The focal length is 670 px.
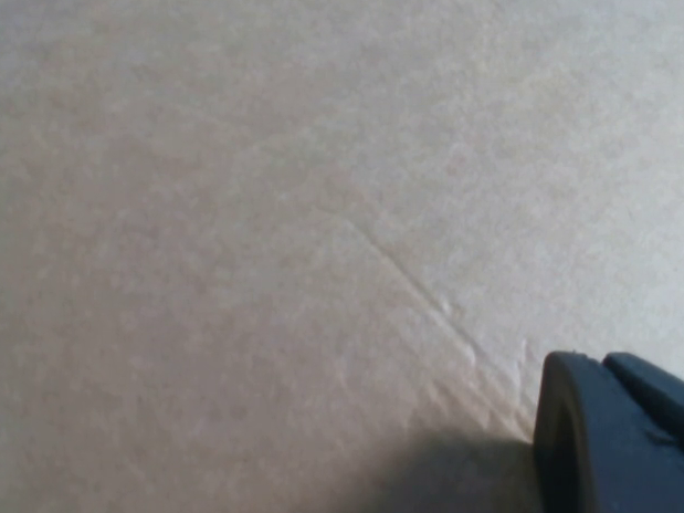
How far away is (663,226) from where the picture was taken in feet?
0.53

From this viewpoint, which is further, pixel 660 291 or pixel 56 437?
pixel 660 291

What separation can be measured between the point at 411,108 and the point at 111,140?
68 millimetres

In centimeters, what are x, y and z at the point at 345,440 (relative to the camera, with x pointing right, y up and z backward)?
(0.1, -3.0, -11.0)

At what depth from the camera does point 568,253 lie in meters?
0.15

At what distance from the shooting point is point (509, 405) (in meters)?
0.12

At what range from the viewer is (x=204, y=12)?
155mm

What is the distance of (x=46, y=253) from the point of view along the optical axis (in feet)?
0.37

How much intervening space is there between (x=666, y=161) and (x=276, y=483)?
0.13m

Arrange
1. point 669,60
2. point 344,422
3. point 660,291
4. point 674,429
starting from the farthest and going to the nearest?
point 669,60 > point 660,291 > point 344,422 > point 674,429

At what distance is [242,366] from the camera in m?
0.11

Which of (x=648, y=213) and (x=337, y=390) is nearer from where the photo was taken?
(x=337, y=390)

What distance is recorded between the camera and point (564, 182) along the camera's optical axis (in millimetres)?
159

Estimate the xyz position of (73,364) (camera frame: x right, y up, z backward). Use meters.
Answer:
(-0.042, -0.017, -0.104)

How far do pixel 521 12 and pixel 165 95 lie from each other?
0.352ft

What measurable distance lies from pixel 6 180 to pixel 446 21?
0.12 metres

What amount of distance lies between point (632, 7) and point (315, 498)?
180mm

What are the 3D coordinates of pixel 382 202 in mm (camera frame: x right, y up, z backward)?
(9, 11, -140)

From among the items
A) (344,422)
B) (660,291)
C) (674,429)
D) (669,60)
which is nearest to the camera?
(674,429)

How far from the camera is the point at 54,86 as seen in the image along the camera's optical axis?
132mm

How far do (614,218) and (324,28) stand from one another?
8.3 cm

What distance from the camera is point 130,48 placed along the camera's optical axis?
0.469ft

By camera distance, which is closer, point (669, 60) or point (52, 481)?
point (52, 481)
